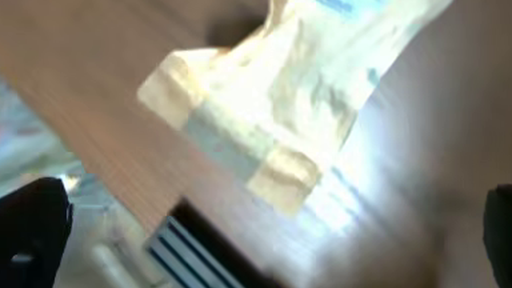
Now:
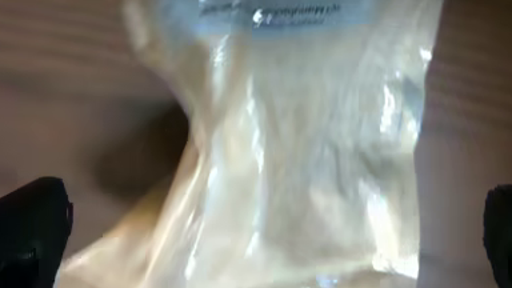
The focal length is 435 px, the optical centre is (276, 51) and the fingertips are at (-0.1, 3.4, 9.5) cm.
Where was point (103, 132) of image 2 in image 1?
[224, 13]
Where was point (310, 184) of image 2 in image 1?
[299, 86]
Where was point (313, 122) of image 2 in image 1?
[316, 56]
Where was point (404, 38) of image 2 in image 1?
[381, 47]
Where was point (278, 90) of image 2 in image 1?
[308, 28]
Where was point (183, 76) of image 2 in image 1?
out of view
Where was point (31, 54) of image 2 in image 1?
out of view
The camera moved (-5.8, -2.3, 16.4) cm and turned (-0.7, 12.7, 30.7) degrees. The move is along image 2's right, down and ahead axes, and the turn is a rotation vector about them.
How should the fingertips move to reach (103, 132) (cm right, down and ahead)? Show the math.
In image 1: (224, 13)
Lens distortion: small
With the camera's turn undone = (224, 13) rotated by (0.7, -12.7, -30.7) degrees = (112, 66)
Parallax in y = 66 - 132 = -66 px
Pixels from centre = 66 - 51 = 15 px
Depth = (focal length * move down - pixels from centre * move ahead) / parallax = (435 * (-2.3) - 15 * 16.4) / (-66) = (-1000.5 - 246) / (-66) = -1246.5 / (-66) = 18.9 cm
Right of the camera = (x - centre x) * depth / focal length = (103 - 276) * 18.9 / 435 = -7.5 cm
Down from the camera = (y - centre y) * depth / focal length = (132 - 51) * 18.9 / 435 = 3.5 cm
Offset = (right, down, depth) - fingertips = (-7.5, 3.5, 18.9) - (-0.1, 3.4, 9.5) = (-7.4, 0.1, 9.4) cm
Between the fingers? no
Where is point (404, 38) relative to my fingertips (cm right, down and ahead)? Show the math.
In image 1: (381, 47)
Lens distortion: small
With the camera's turn undone = (381, 47) rotated by (0.7, -12.7, -30.7) degrees = (269, 15)
Parallax in x = 269 - 404 = -135 px
Pixels from centre = 269 - 276 = -7 px
Depth = (focal length * move right - pixels from centre * move ahead) / parallax = (435 * (-5.8) - (-7) * 16.4) / (-135) = (-2523 - (-114.8)) / (-135) = -2408.2 / (-135) = 17.8 cm
Right of the camera = (x - centre x) * depth / focal length = (404 - 276) * 17.8 / 435 = 5.2 cm
Down from the camera = (y - centre y) * depth / focal length = (38 - 51) * 17.8 / 435 = -0.5 cm
Offset = (right, down, depth) - fingertips = (5.2, -0.5, 17.8) - (-0.1, 3.4, 9.5) = (5.3, -3.9, 8.3) cm
Between the fingers? no
